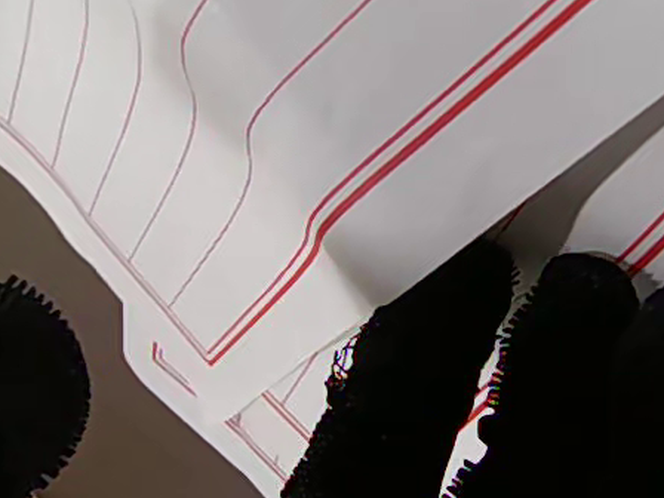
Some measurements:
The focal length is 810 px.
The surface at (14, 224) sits 24.6 cm from the camera.
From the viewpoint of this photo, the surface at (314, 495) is 9.8 cm away.
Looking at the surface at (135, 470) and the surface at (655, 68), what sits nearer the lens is the surface at (655, 68).
